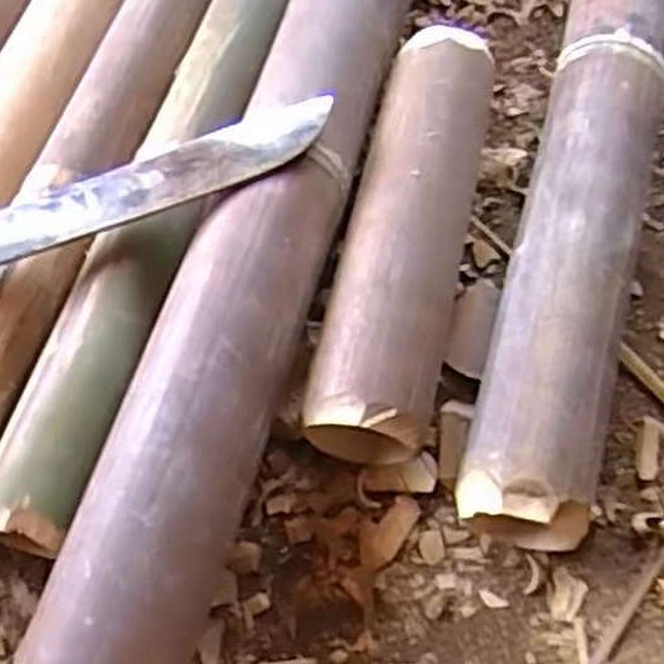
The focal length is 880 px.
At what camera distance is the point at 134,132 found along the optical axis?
1.739ft

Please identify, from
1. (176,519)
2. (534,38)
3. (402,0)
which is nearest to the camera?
(176,519)

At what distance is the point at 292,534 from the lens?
1.536 ft

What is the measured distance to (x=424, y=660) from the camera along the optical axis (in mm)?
434

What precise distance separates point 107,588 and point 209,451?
0.07m

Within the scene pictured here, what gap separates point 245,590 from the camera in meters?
0.46

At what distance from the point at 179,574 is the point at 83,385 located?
116 mm

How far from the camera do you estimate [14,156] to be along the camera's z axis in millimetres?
513

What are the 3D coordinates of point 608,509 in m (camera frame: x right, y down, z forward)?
(0.145, 0.093, 0.460)

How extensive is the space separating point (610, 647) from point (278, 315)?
9.05 inches

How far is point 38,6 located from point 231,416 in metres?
0.31

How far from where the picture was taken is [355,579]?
1.487ft

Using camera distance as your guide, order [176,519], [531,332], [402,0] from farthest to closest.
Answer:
[402,0] → [531,332] → [176,519]

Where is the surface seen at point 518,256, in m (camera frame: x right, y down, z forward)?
(0.100, -0.040, 0.471)

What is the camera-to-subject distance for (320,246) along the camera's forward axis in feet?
1.54

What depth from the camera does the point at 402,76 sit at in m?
0.52

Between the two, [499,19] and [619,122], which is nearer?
[619,122]

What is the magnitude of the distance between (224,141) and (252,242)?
7.0cm

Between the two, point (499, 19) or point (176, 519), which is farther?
point (499, 19)

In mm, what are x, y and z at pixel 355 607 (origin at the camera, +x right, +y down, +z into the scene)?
(12, 141, 448)

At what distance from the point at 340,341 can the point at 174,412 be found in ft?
0.29

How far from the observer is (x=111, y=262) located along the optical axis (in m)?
0.47

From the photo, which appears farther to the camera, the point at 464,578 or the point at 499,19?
the point at 499,19
